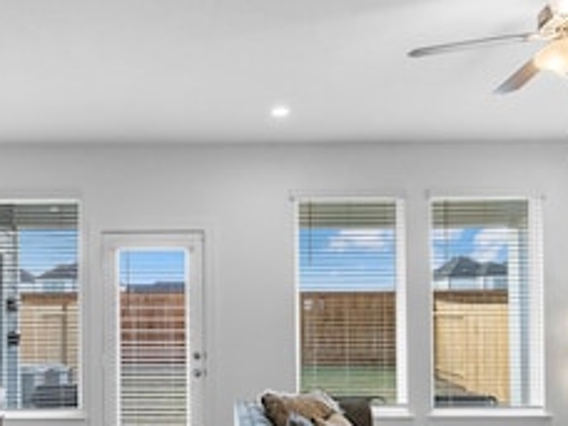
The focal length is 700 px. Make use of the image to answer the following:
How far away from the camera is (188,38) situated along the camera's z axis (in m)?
3.46

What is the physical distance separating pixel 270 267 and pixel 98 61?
7.25 feet

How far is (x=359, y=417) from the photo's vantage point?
4.45 m

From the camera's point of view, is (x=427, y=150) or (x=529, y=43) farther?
(x=427, y=150)

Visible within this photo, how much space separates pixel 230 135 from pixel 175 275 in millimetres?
1112

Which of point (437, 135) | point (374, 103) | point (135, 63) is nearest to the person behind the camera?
point (135, 63)

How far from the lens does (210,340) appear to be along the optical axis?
5.18 meters

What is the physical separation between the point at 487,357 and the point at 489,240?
90 centimetres

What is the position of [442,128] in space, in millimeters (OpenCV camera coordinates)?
(1079, -554, 5227)

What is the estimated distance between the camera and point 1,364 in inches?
199

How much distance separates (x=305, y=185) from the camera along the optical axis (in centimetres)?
546

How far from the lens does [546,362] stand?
545 centimetres

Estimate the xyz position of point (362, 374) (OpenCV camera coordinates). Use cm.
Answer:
(59, 126, 534)

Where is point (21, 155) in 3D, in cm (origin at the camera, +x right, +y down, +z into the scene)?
(-202, -42, 525)

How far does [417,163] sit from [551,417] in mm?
2177

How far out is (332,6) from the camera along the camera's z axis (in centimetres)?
320

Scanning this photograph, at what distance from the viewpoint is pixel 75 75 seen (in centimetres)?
386

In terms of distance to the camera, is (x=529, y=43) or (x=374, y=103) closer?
(x=529, y=43)

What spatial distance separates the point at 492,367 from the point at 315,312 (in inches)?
56.3

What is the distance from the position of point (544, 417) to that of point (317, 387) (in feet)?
5.62

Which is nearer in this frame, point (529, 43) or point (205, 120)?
point (529, 43)

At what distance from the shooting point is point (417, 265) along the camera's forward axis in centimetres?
548

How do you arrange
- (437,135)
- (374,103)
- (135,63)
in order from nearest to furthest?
(135,63) → (374,103) → (437,135)
